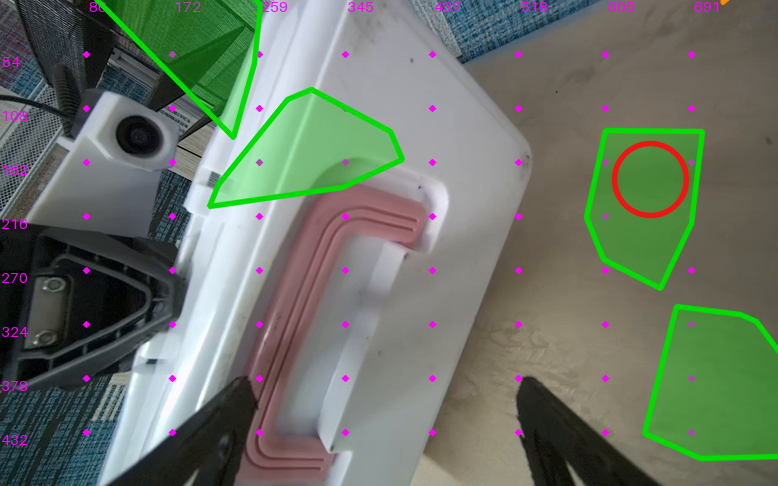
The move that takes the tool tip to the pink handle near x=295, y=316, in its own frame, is 3.3cm to the left, 1.6cm up and 2.0cm forward.
